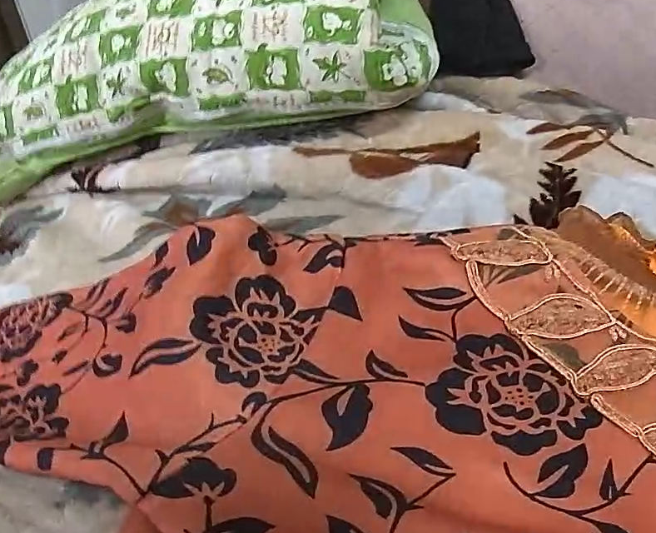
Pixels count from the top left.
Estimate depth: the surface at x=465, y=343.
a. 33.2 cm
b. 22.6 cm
b. 22.6 cm
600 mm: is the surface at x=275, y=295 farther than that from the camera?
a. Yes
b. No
b. No
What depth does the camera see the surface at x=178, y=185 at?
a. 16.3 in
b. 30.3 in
a. 16.3 in
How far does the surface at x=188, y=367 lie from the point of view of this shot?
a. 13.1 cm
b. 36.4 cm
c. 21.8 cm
c. 21.8 cm
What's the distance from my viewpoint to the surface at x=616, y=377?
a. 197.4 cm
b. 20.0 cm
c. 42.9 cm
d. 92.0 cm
b. 20.0 cm
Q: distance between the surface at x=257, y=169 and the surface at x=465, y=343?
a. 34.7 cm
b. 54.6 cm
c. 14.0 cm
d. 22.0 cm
d. 22.0 cm
